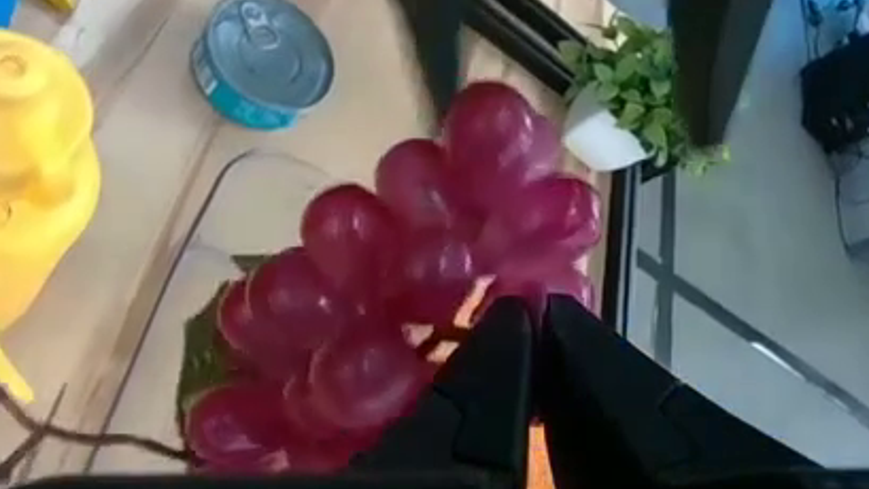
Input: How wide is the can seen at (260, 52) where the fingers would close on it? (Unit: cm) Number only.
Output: 7.8
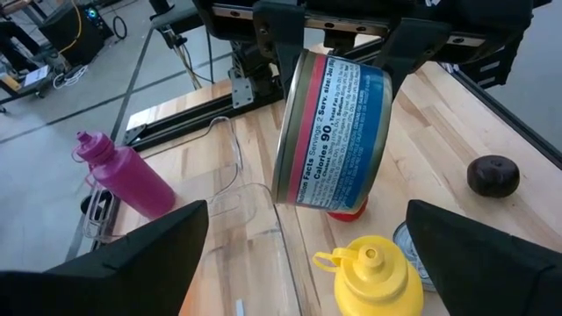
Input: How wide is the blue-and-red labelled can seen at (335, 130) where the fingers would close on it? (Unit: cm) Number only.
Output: 4.4
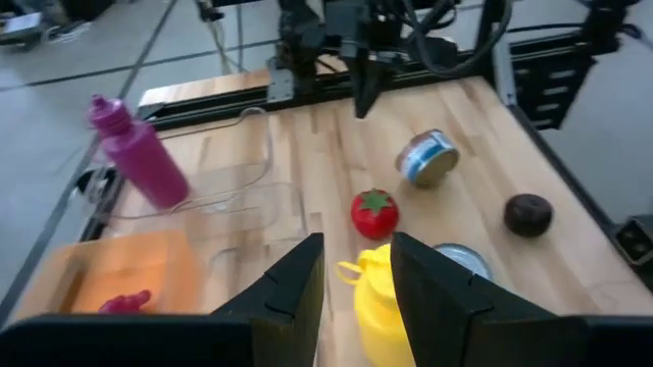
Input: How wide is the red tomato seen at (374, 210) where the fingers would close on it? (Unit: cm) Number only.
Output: 5.9
